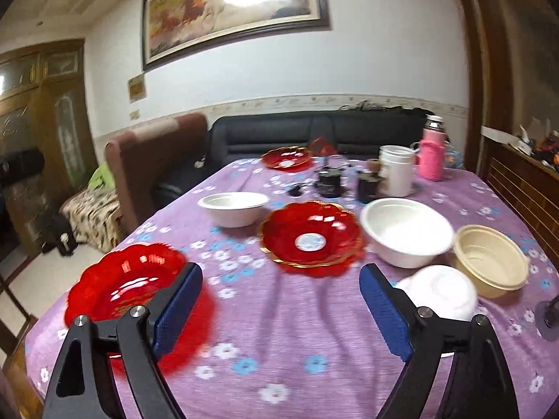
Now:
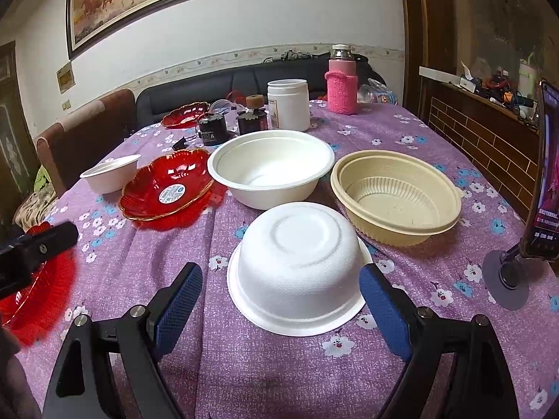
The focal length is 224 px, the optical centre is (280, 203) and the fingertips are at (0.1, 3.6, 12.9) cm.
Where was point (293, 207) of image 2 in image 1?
[441, 269]
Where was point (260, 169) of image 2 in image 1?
[391, 231]
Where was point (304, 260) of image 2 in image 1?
[455, 304]
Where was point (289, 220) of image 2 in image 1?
[443, 278]
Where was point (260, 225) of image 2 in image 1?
[424, 280]
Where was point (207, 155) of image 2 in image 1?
[342, 211]
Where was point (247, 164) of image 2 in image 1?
[383, 226]
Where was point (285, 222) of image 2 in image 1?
[441, 279]
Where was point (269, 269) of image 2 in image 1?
[439, 310]
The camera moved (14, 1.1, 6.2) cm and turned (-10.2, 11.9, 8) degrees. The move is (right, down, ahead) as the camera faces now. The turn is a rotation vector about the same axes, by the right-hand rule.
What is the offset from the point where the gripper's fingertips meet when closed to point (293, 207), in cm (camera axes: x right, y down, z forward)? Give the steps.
In image 1: (441, 269)
Lens distortion: too large to triangulate
Depth by eye ≈ 19.5 cm
Right of the camera = (x - centre x) · depth / focal length = (293 - 280) · 19.5 / 224 = 1.1 cm
Down from the camera = (y - centre y) · depth / focal length = (207 - 203) · 19.5 / 224 = 0.3 cm
Offset = (right, down, depth) - fingertips = (1.1, 0.3, 19.5) - (0.1, 3.6, 12.9) = (1.0, -3.3, 6.6) cm
If I closed now, would that point be between the fingertips? no
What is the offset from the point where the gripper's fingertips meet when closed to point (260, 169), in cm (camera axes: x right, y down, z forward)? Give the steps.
In image 1: (391, 231)
Lens distortion: too large to triangulate
Depth by eye ≈ 32.4 cm
Right of the camera = (x - centre x) · depth / focal length = (260 - 280) · 32.4 / 224 = -2.9 cm
Down from the camera = (y - centre y) · depth / focal length = (169 - 203) · 32.4 / 224 = -4.9 cm
Offset = (right, down, depth) - fingertips = (-2.9, -4.9, 32.4) - (0.1, 3.6, 12.9) = (-3.0, -8.5, 19.5) cm
If I closed now, would that point be between the fingertips? no
